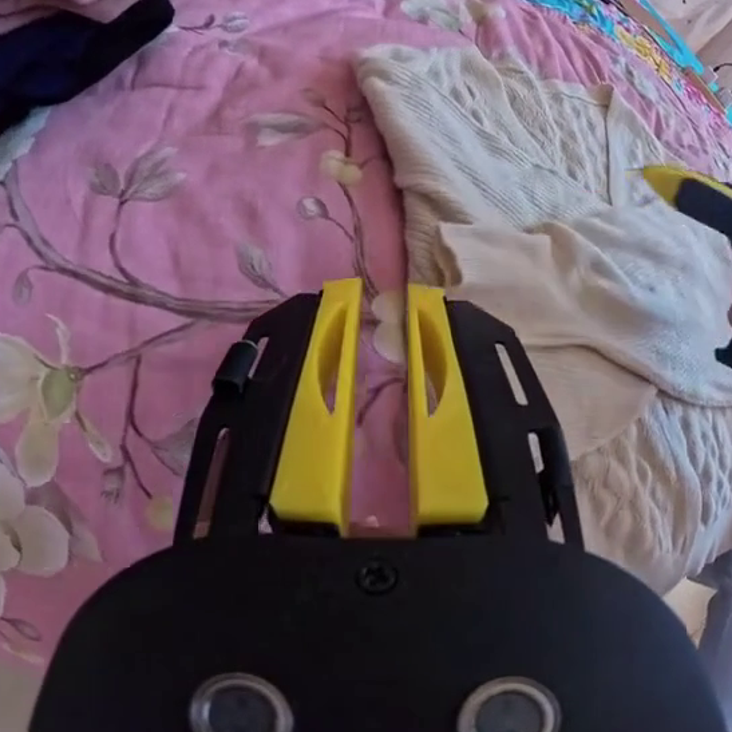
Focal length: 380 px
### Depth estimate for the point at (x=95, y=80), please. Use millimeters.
162

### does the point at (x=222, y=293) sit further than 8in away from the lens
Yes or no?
no

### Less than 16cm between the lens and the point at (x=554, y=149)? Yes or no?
no

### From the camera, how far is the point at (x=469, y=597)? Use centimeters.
5.1

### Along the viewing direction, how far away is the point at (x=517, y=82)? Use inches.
10.7

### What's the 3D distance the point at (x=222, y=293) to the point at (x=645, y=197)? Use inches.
16.2

